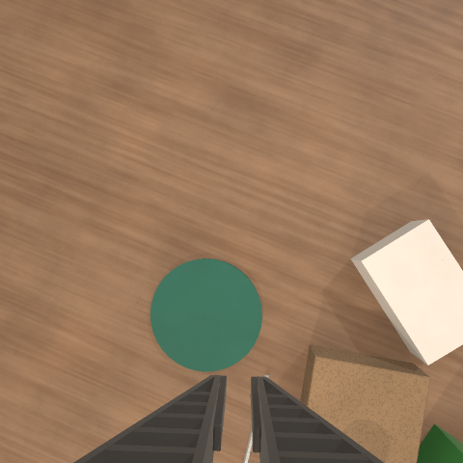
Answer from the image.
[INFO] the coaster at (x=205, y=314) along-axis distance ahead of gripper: 0.17 metres
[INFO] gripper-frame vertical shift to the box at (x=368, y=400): down 0.07 metres
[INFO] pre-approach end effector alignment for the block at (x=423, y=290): right 0.13 metres / up 0.01 metres
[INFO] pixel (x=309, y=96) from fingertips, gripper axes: right 0.06 metres / up 0.16 metres / forward 0.17 metres
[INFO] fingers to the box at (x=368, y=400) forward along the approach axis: 0.13 metres
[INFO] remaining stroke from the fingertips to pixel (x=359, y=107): 0.17 metres
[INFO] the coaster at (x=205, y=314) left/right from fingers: left 0.03 metres
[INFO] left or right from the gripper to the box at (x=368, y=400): right
